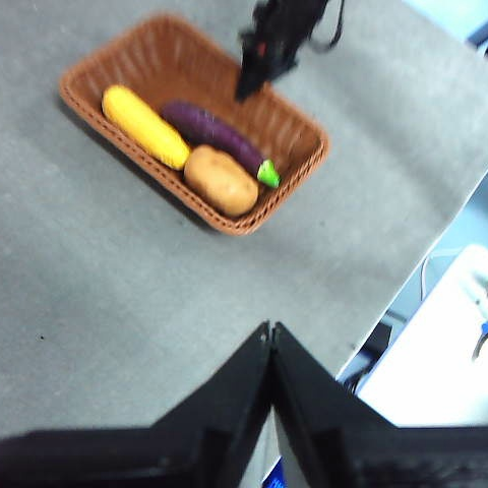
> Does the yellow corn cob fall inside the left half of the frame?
Yes
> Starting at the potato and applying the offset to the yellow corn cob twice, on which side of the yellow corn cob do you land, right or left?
Left
